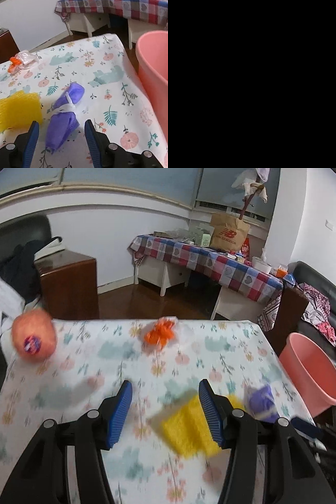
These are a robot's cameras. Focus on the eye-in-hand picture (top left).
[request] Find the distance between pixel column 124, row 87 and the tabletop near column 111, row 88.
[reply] about 22 mm
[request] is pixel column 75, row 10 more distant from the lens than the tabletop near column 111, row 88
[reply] yes
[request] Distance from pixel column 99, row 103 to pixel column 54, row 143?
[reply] about 88 mm
